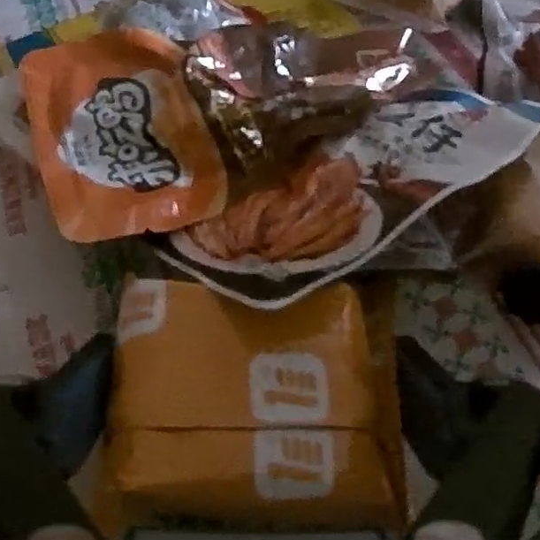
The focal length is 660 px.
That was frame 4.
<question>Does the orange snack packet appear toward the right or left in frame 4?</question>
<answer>left</answer>
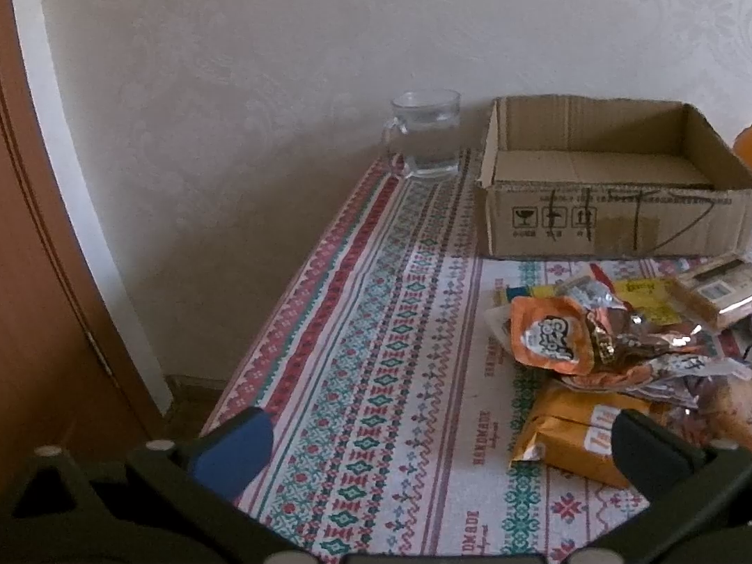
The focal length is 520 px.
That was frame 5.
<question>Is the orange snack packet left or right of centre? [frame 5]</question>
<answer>right</answer>
